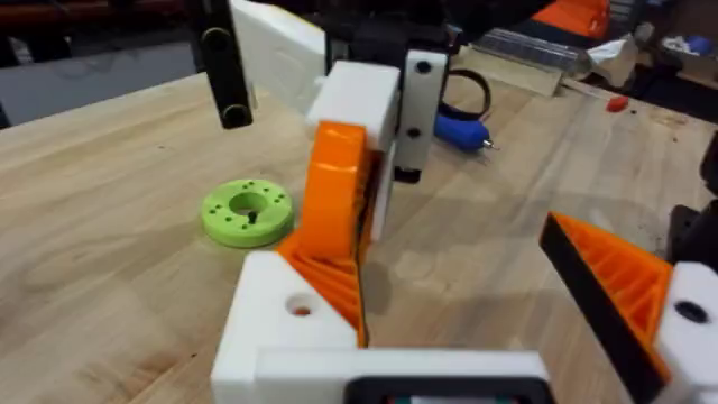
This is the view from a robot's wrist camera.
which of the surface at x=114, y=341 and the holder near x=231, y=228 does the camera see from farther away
Of the surface at x=114, y=341 and the holder near x=231, y=228, the more remote from the camera is the holder near x=231, y=228.

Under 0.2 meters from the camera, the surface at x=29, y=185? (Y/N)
N

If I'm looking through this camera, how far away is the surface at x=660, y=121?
Along the camera's viewing axis, the surface at x=660, y=121 is 0.752 meters out.

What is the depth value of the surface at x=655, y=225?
The distance between the lens and the surface at x=655, y=225 is 0.495 meters.

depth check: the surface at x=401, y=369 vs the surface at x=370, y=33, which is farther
Between the surface at x=370, y=33 and the surface at x=401, y=369, the one that lies farther from the camera is the surface at x=370, y=33.

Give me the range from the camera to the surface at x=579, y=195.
The surface at x=579, y=195 has a depth from the camera of 0.526 meters.

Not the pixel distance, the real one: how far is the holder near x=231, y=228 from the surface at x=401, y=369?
The surface at x=401, y=369 lies at a distance from the holder near x=231, y=228 of about 0.320 meters.

